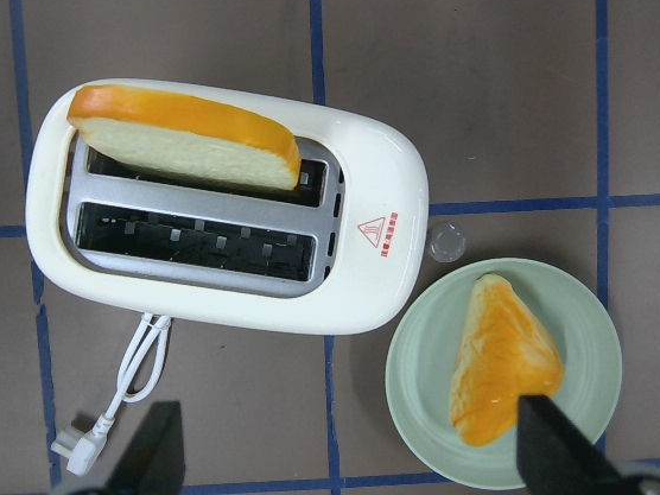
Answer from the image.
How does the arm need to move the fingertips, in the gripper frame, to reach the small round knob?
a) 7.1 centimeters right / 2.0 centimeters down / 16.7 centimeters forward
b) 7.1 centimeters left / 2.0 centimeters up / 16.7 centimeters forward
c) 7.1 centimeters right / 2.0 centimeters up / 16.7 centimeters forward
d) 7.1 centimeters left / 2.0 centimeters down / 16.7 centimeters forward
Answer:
c) 7.1 centimeters right / 2.0 centimeters up / 16.7 centimeters forward
